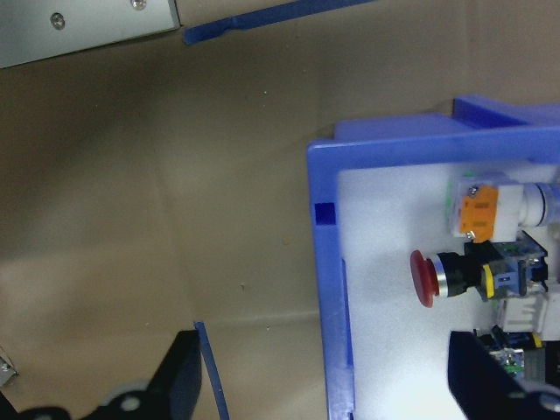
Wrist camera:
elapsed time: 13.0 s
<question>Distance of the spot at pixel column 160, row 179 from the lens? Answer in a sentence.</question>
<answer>As far as I can tell, the spot at pixel column 160, row 179 is 31.9 cm from the camera.</answer>
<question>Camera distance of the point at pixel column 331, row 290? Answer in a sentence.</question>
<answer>Measured from the camera, the point at pixel column 331, row 290 is 18.1 cm away.</answer>
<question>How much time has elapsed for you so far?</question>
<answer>The elapsed time is 13.0 s.</answer>
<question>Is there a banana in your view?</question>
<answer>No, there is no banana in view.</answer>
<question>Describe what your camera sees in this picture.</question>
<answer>A blue-rimmed bin with a white bottom holds a red mushroom-shaped button and other electrical-looking parts, resting on a brown surface with strips of blue tape and a metal plate at the top left, while dark gripper fingers show at the bottom.</answer>
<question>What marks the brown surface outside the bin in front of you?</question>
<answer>Strips of blue tape</answer>
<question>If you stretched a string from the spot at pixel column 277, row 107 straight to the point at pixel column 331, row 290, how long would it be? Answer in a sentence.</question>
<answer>The actual distance between the spot at pixel column 277, row 107 and the point at pixel column 331, row 290 is close to 15.7 cm.</answer>
